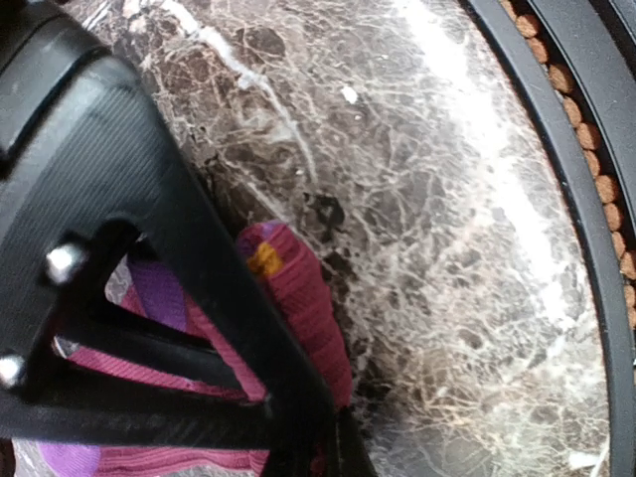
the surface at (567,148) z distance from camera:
70 millimetres
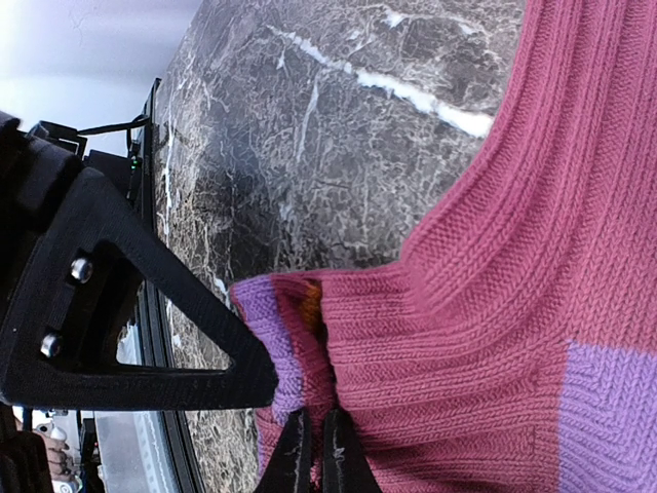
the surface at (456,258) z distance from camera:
71 millimetres
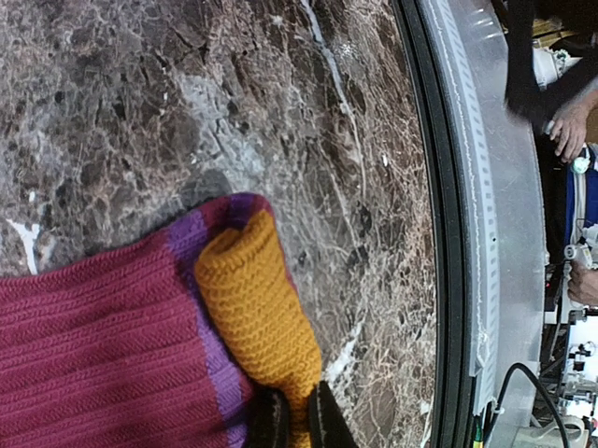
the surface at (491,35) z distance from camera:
387 millimetres
